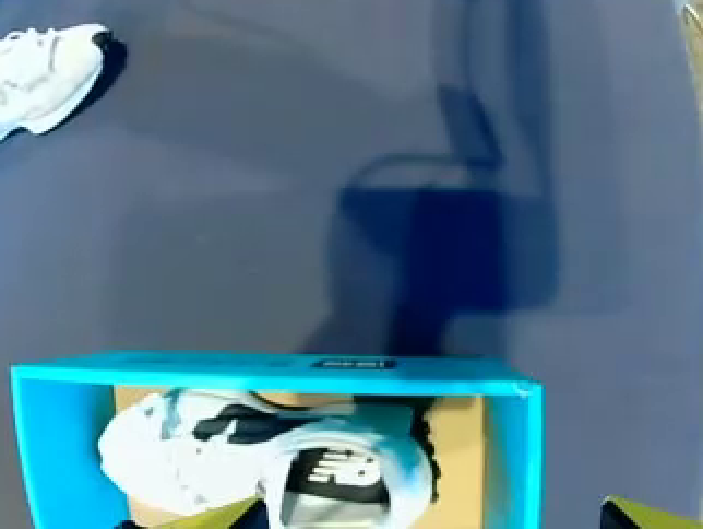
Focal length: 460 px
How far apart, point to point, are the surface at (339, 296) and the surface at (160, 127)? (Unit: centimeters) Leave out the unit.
25.9
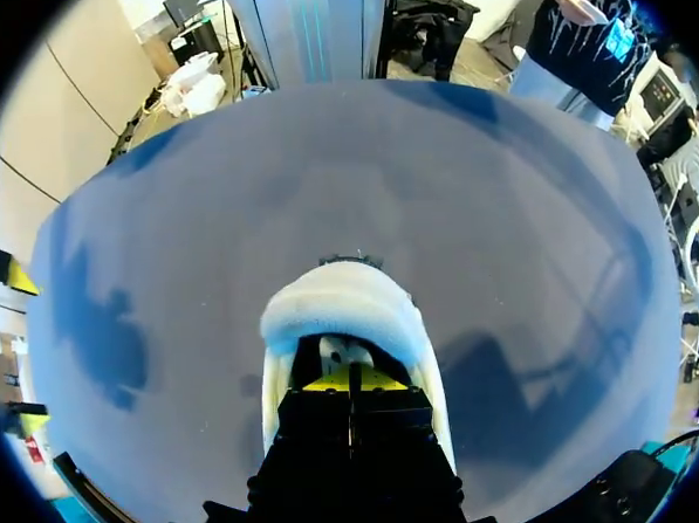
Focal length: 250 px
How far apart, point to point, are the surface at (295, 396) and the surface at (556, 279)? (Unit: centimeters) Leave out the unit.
23.7
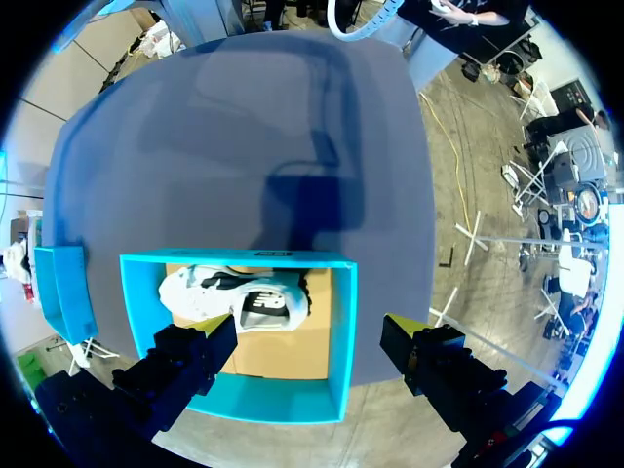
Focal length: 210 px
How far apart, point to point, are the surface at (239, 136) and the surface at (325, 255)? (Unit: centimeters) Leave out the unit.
30.2
